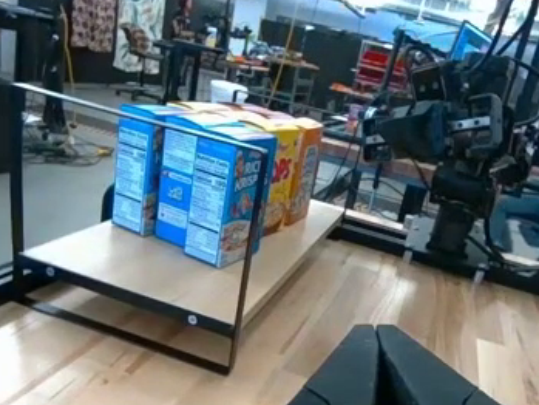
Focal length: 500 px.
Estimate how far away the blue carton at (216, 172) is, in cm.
45.6
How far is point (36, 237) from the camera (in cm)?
223.8
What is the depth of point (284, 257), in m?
0.529
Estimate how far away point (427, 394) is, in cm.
7.3
